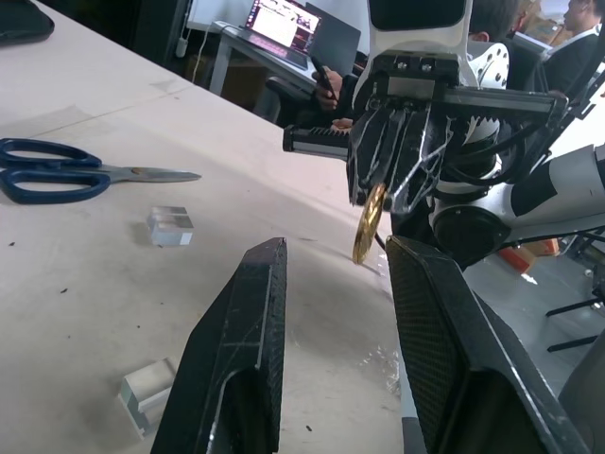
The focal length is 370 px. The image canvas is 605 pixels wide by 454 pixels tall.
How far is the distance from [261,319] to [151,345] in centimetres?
19.2

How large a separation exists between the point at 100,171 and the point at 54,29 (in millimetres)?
381

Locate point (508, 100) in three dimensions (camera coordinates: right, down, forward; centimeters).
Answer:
(8.4, -5.2, 15.3)

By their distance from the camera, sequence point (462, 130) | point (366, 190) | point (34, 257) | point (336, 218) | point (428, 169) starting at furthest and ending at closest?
point (336, 218), point (34, 257), point (462, 130), point (428, 169), point (366, 190)

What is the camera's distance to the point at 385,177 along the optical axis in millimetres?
115

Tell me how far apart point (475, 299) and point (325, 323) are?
25.3 cm

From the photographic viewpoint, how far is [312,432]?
0.230m

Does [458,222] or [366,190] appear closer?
[366,190]

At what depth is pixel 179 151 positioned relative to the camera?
429 mm

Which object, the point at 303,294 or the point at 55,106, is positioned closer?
the point at 303,294

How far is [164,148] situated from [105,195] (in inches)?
4.60

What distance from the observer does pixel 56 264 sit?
0.244 meters

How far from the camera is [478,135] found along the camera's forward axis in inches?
10.60

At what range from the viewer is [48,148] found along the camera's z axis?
1.069ft

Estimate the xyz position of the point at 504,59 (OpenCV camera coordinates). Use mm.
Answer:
(134, -113, 250)

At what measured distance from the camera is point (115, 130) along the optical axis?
0.405m

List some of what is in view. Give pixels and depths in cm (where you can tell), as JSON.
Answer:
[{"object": "laptop", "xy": [293, 27]}, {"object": "coin", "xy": [368, 222], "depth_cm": 10.4}]

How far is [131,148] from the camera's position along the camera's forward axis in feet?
1.281
